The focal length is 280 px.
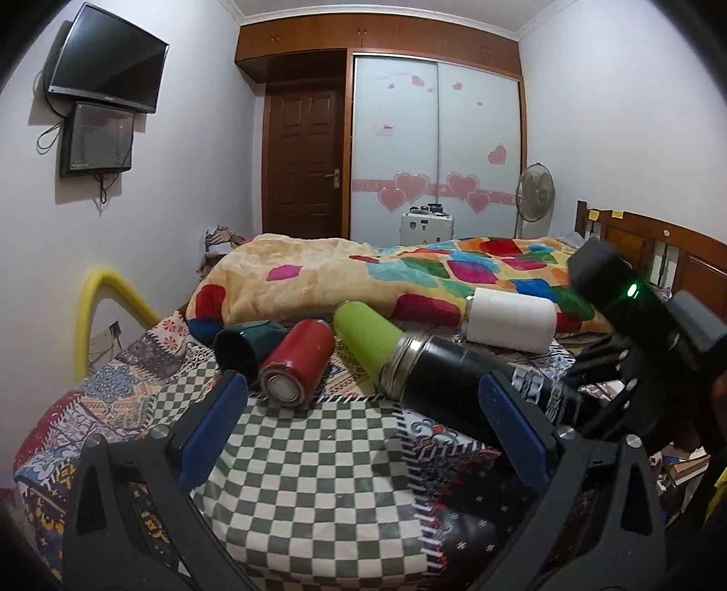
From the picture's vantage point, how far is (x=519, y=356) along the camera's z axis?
36.2cm

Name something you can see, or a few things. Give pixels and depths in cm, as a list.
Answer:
- black cup [455, 382]: 16.6 cm
- wooden door [302, 159]: 255.8 cm
- white cup [511, 323]: 35.1 cm
- bedspread [318, 478]: 18.7 cm
- lime green cup [368, 337]: 32.1 cm
- dark teal cup [241, 348]: 29.5 cm

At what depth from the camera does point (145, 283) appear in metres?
1.136

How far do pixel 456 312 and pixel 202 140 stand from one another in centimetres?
200.0

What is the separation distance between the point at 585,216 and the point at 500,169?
931 mm

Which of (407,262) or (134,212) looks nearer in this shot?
(407,262)

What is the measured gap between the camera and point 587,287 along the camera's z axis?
9.6cm

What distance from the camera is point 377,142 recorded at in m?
1.985

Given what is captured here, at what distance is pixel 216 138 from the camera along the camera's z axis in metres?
1.744

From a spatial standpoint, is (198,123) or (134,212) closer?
(134,212)

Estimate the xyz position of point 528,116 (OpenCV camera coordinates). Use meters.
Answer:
(1.451, -1.551, 1.776)

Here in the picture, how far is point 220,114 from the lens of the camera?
1686 mm

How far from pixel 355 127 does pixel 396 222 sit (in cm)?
85.8

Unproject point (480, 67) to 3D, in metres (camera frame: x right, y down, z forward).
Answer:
(1.006, -1.948, 1.673)

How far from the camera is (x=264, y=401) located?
0.909 feet

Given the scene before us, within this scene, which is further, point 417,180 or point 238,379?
point 417,180

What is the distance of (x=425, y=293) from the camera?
2.154 feet

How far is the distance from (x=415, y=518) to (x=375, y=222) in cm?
218.5
